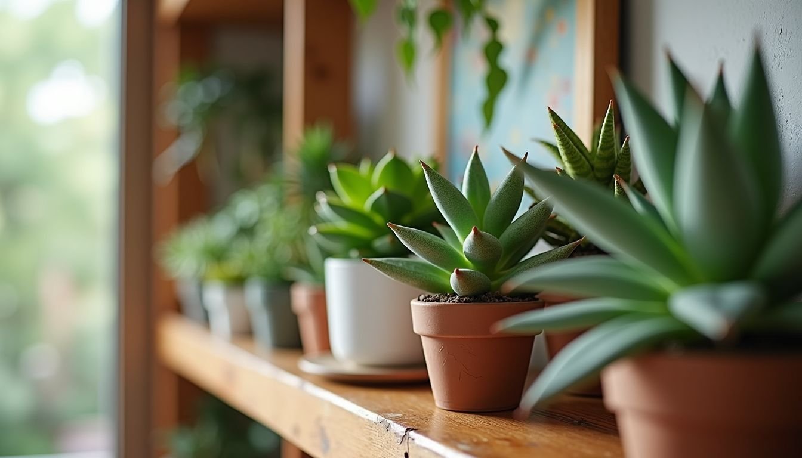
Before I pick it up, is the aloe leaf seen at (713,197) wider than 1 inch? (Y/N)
Y
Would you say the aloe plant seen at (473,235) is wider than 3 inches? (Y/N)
Y
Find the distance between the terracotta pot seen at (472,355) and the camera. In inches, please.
35.7 inches
